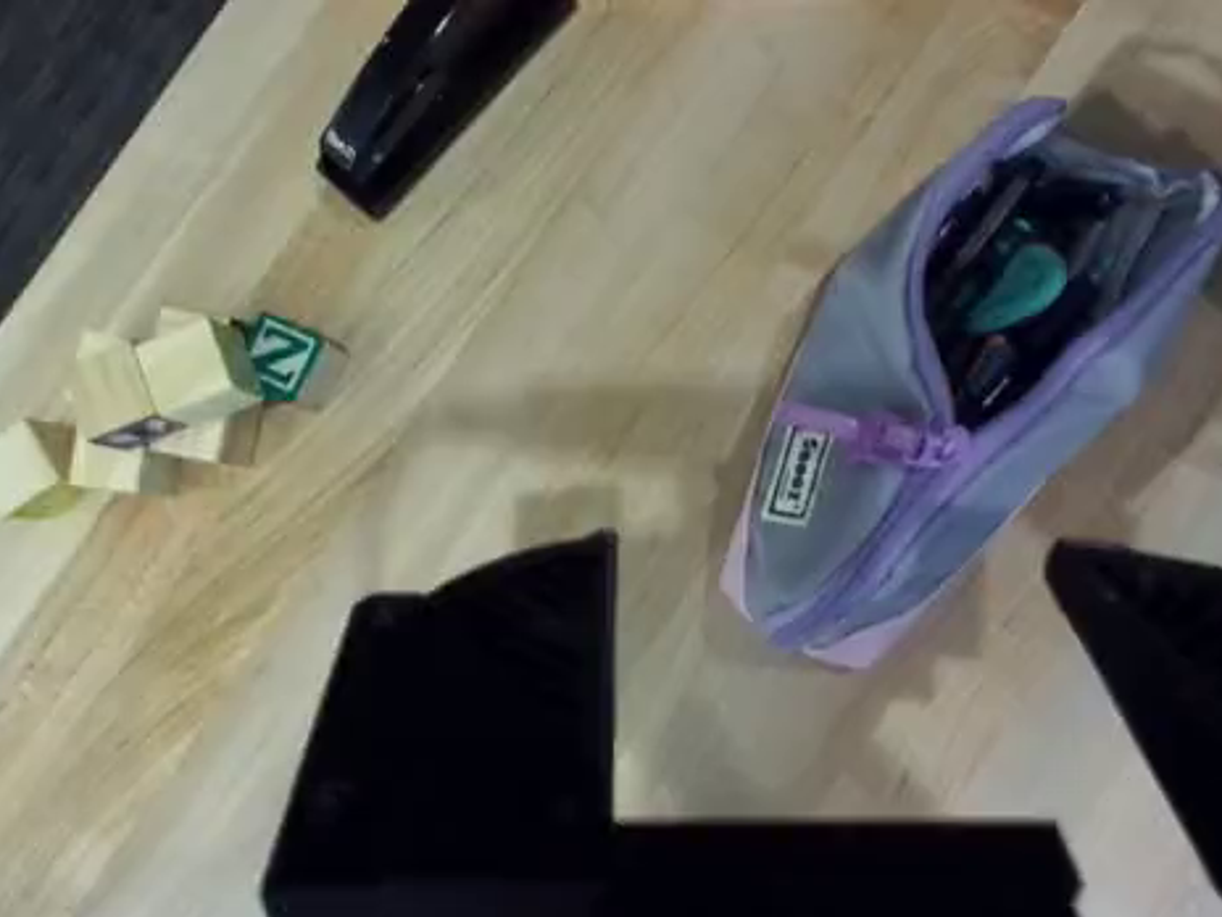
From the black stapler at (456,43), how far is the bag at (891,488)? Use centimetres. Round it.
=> approximately 24 centimetres
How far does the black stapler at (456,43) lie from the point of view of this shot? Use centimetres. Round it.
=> approximately 38 centimetres
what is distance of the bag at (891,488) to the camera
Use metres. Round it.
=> approximately 0.31 metres
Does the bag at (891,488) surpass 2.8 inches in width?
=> yes
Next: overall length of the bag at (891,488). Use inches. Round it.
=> approximately 9 inches
